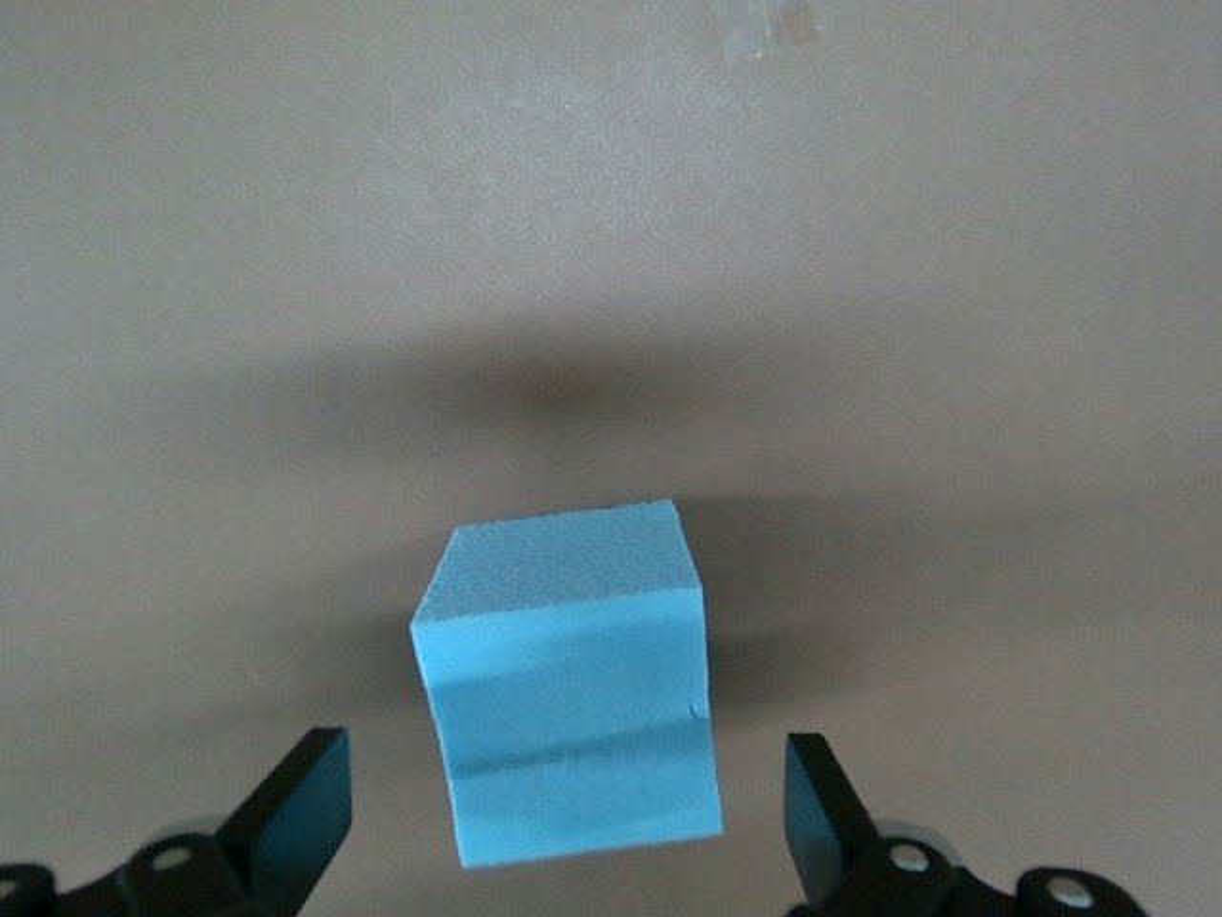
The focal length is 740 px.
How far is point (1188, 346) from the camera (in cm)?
20.7
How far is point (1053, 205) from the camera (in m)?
0.19
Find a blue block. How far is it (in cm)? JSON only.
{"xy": [558, 625], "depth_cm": 15.1}
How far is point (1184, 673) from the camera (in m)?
0.24
